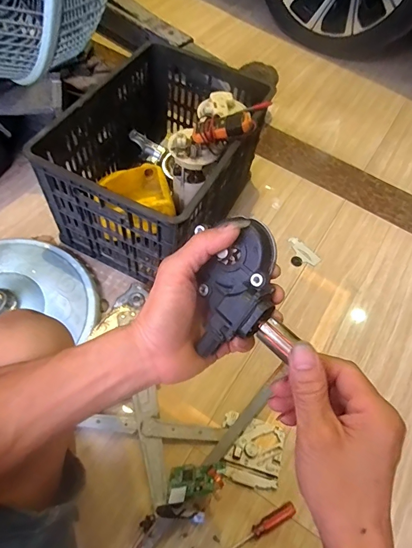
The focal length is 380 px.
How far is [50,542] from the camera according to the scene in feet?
1.17

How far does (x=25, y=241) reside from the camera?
0.87 metres

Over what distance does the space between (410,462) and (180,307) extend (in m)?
0.67

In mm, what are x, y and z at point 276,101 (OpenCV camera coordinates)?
(235, -571, 1269)

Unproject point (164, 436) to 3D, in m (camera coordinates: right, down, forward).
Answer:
(-0.076, 0.295, 0.694)

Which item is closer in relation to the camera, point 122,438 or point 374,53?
point 122,438

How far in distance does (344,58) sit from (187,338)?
4.929 feet

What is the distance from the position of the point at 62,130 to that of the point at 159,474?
0.66 meters

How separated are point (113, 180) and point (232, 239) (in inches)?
27.73

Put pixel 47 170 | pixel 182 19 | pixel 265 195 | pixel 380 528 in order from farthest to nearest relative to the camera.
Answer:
pixel 182 19 → pixel 265 195 → pixel 47 170 → pixel 380 528

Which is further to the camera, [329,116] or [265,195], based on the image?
[329,116]

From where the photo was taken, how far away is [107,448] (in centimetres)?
69.2

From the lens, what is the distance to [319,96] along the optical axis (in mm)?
1306

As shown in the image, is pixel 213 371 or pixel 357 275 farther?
pixel 357 275

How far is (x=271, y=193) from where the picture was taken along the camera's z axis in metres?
1.05

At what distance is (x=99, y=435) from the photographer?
0.70 meters

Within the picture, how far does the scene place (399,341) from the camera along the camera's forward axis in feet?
2.80

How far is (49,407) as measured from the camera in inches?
11.23

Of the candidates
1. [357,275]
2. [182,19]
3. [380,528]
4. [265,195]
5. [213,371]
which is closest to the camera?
[380,528]

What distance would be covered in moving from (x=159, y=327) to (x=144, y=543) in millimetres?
518

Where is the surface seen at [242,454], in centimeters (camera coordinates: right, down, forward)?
(6.7, 33.1, 70.3)

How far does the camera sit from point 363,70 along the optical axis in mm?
1408

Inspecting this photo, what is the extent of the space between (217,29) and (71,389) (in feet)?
5.07
